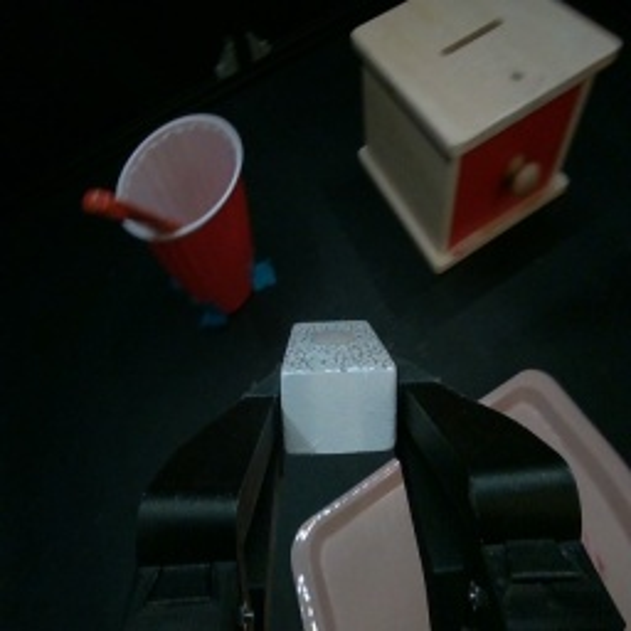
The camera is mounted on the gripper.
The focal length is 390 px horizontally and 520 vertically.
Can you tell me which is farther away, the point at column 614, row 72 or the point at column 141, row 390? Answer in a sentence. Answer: Of the point at column 614, row 72 and the point at column 141, row 390, the more distant from the viewpoint is the point at column 614, row 72.
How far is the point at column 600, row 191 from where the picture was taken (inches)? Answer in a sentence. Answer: The image puts the point at column 600, row 191 at a depth of 14.6 inches.
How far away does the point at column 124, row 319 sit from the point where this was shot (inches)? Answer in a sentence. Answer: The point at column 124, row 319 has a depth from the camera of 15.0 inches.
